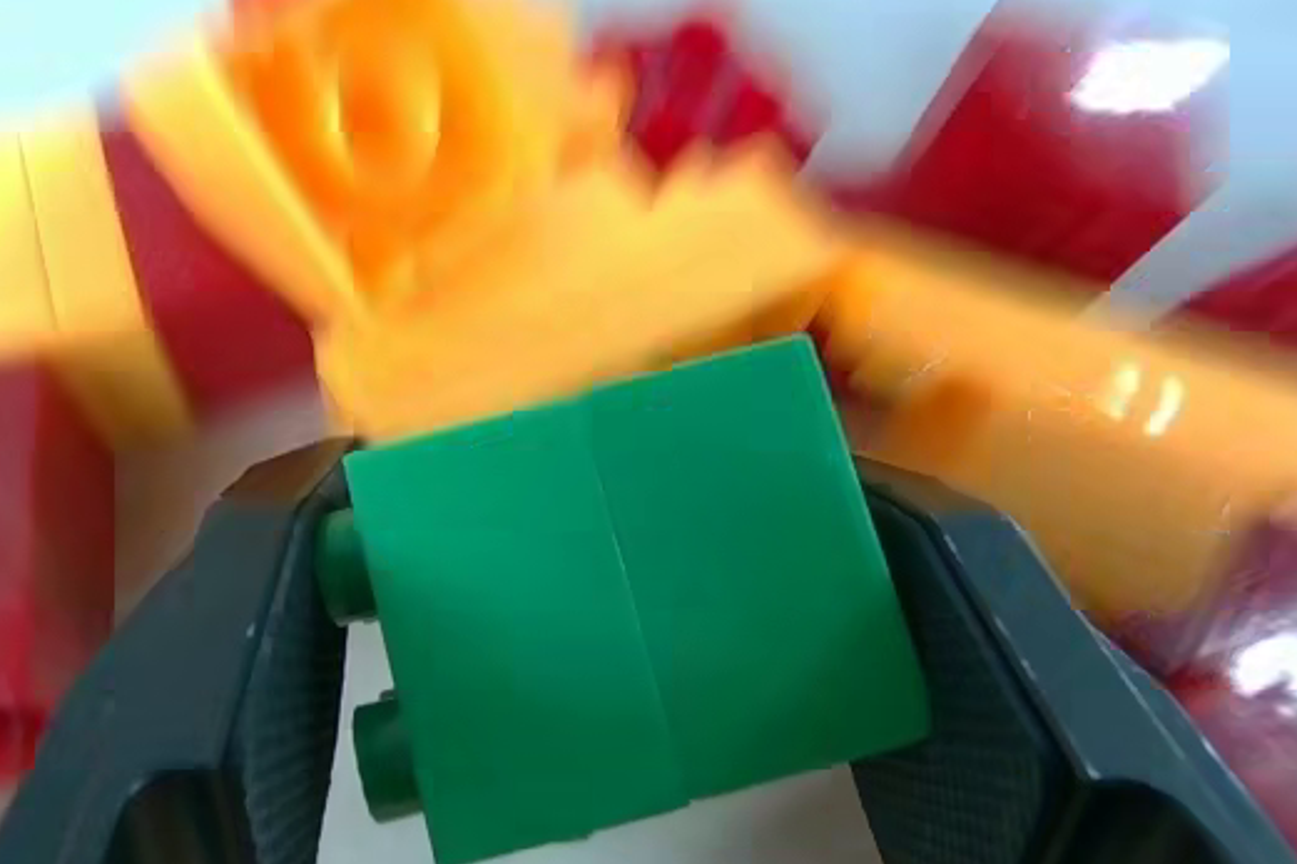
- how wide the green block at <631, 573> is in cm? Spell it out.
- Four centimetres
